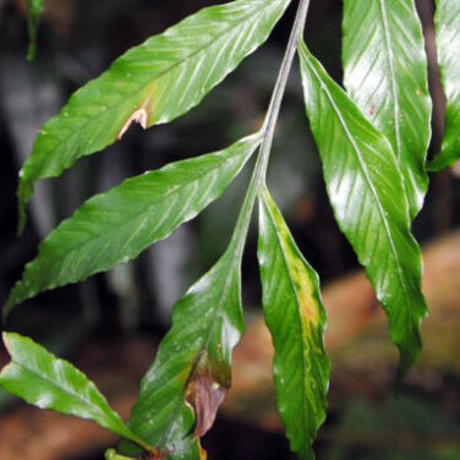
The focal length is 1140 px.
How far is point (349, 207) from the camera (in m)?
0.329
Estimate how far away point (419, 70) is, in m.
0.329
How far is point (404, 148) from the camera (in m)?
0.332
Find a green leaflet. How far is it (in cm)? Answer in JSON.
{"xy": [367, 202], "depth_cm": 32.8}
